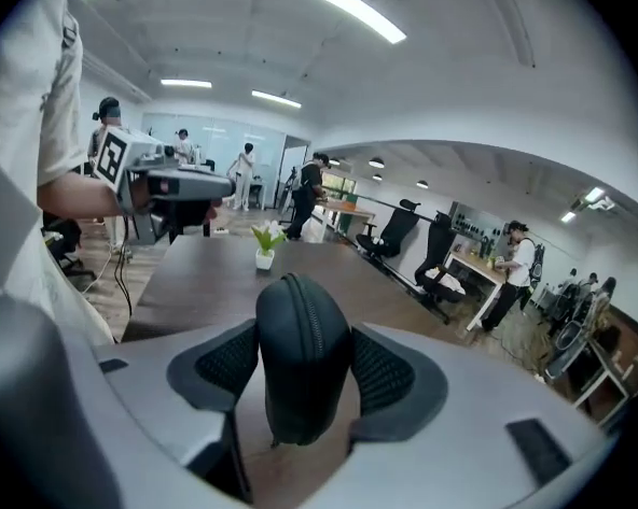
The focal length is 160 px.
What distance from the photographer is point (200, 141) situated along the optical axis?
3128mm

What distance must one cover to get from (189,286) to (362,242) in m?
2.13

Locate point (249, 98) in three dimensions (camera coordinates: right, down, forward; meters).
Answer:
(-1.851, -4.290, 3.071)

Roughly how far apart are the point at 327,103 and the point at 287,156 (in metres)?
2.36

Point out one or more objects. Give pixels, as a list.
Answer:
- case [301,368]

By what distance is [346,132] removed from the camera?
3.45m

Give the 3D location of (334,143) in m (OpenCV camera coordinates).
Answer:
(0.476, -3.054, 3.912)

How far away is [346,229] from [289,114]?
12.791ft

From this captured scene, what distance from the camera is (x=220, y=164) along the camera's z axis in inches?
145.51

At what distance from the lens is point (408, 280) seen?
2.25 m

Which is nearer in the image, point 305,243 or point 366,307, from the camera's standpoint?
point 366,307

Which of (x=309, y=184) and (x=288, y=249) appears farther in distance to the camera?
(x=309, y=184)

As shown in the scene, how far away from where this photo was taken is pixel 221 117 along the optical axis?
120.21 inches

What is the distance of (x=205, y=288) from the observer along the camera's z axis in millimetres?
345

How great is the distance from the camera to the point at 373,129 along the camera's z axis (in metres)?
2.70

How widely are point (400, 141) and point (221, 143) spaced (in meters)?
4.43

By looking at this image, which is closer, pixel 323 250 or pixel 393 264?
pixel 323 250

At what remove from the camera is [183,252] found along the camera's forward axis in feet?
1.41
